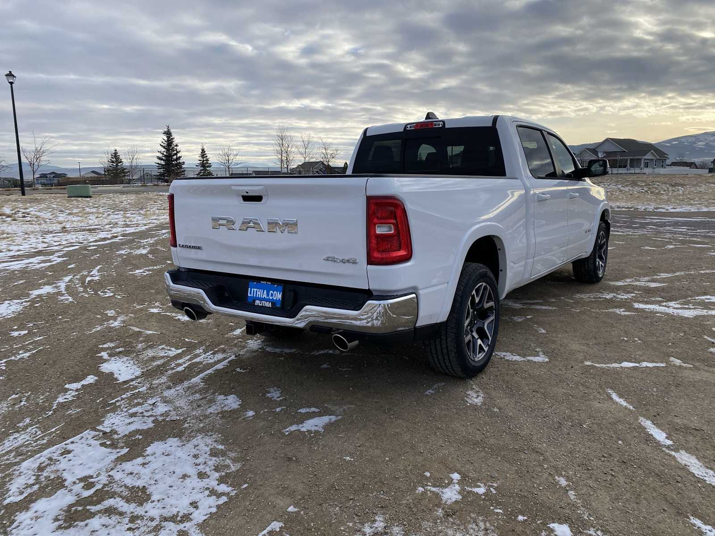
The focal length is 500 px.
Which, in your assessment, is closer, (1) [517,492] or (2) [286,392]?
(1) [517,492]

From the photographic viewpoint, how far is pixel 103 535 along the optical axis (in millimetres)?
2242

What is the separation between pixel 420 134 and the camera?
5.03 metres

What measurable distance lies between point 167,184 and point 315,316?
174ft

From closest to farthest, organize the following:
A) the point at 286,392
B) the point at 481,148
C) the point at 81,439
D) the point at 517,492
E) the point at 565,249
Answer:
the point at 517,492
the point at 81,439
the point at 286,392
the point at 481,148
the point at 565,249

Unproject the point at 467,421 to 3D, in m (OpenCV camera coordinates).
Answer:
(0.70, 0.98, 3.17)

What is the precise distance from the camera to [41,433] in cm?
313

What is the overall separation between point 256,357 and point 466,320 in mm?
1870

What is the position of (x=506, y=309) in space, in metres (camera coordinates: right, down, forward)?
(1.70, 0.47, 5.66)

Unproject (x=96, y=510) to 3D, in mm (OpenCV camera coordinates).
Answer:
(-1259, 1173, 2406)

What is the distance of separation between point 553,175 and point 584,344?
1.79m

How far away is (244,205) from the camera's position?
3.38 meters

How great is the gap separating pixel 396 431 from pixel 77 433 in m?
1.99

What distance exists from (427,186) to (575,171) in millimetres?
3464

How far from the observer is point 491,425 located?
3.12 meters

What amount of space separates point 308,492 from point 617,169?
79.0 metres

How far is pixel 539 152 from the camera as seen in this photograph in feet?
16.6

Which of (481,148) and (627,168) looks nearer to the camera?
(481,148)

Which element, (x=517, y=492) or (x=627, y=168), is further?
(x=627, y=168)

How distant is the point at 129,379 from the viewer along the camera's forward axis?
12.8 ft

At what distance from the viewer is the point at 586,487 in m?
2.52

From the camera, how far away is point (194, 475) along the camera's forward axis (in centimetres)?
266

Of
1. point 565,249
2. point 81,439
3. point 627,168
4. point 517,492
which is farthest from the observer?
point 627,168
